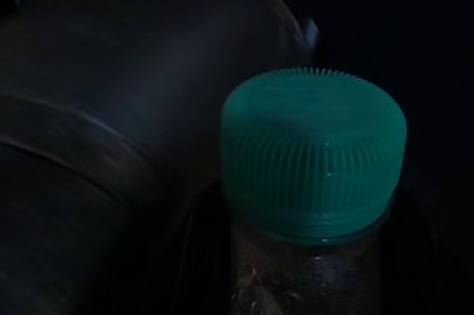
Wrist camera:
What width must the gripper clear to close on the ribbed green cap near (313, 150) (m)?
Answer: 0.029 m
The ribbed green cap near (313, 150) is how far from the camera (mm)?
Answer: 71 mm
